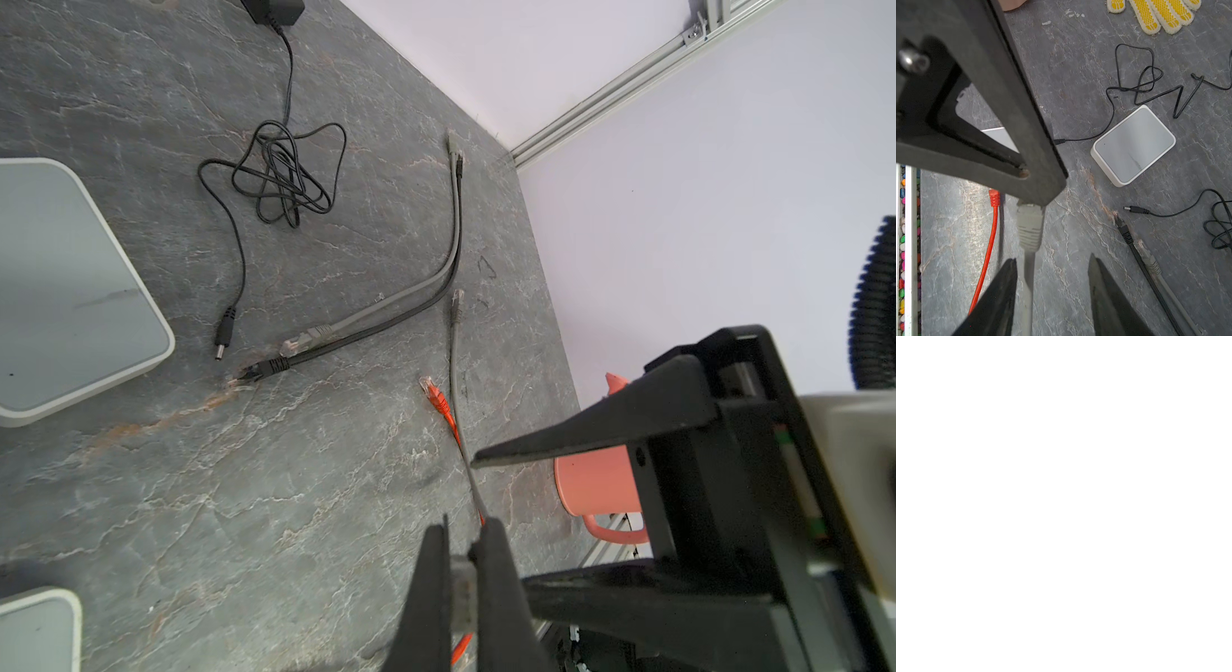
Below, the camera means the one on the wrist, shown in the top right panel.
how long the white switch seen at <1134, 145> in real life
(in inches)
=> around 4.3in
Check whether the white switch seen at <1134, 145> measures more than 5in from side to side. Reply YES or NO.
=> NO
